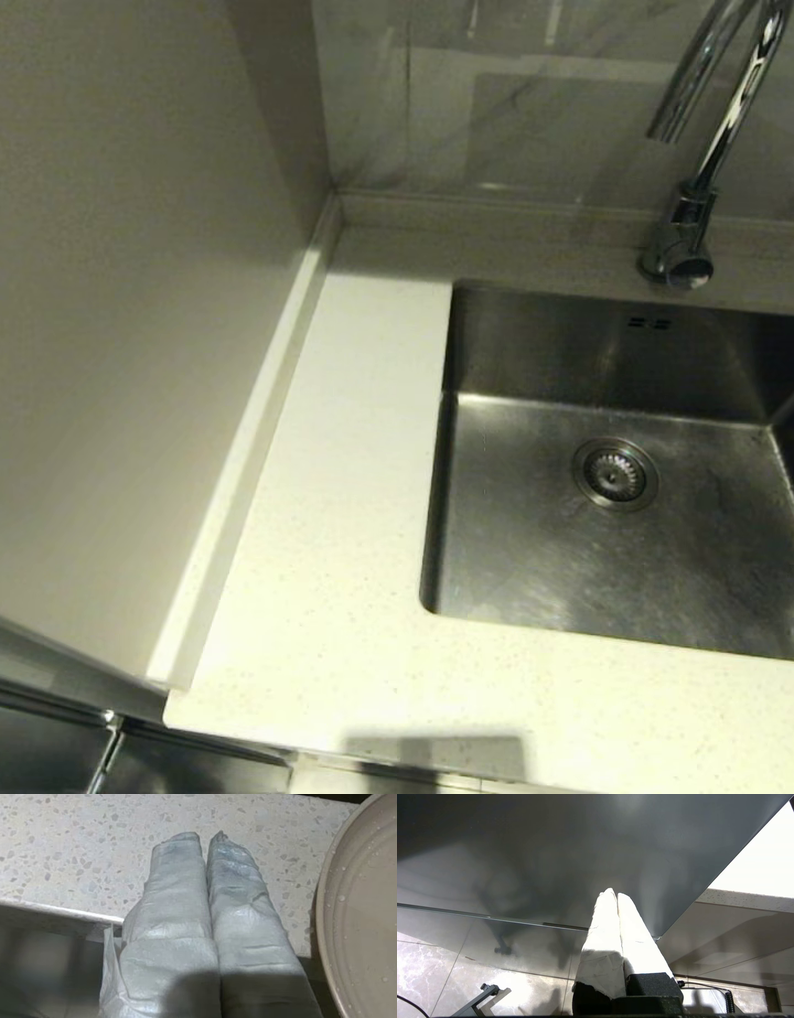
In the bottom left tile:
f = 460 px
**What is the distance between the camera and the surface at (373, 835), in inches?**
11.0 in

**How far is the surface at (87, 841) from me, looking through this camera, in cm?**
25.9 cm

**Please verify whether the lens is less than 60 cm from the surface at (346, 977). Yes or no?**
yes

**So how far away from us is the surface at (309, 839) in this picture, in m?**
0.278 m

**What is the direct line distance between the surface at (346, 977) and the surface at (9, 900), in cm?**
18.1 cm

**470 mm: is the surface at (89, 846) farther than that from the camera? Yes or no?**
no

